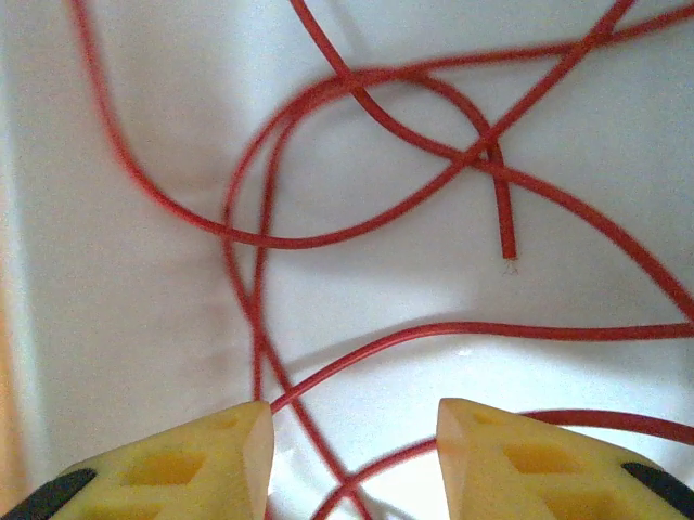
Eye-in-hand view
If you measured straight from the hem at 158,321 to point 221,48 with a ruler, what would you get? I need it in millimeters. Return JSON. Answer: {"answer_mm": null}
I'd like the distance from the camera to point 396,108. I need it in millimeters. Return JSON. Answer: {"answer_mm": 112}
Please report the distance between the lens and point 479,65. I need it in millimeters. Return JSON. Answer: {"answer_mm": 103}
